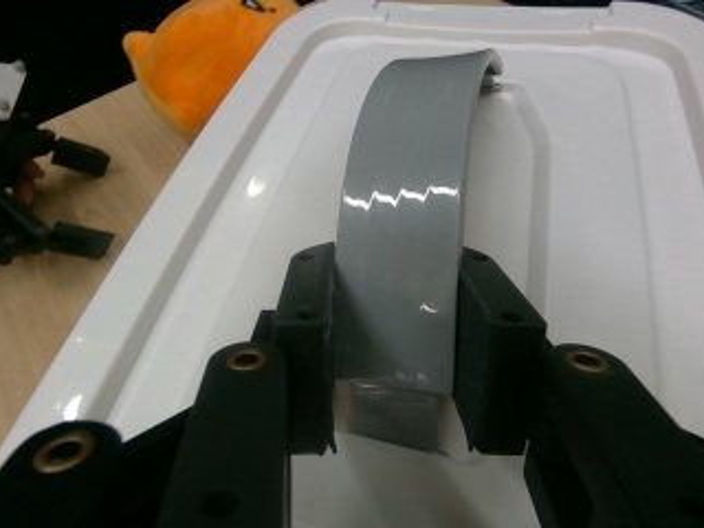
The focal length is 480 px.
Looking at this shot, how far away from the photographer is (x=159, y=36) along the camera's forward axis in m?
0.358

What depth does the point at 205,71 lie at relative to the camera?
1.141 ft

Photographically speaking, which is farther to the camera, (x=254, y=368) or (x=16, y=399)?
(x=16, y=399)

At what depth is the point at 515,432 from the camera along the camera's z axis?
0.077 meters

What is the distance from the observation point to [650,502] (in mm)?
47

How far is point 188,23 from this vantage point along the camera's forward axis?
0.349 meters

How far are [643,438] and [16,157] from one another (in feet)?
1.328

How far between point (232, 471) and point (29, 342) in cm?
32.8

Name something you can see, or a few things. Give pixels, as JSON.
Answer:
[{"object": "white lid", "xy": [643, 221]}]

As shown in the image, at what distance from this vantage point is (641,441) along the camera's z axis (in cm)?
5.5

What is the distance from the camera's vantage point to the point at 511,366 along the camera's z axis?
73 mm

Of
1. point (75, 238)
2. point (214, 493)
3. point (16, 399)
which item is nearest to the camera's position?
point (214, 493)

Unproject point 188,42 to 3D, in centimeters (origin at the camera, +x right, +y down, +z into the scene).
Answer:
(-12.0, -16.3, 34.7)

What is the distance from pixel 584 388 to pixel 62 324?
1.107 feet

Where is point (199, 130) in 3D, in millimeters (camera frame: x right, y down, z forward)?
(-116, -101, 360)

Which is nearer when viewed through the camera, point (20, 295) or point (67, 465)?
point (67, 465)

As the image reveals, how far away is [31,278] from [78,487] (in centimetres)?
35.4

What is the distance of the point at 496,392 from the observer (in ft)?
0.245
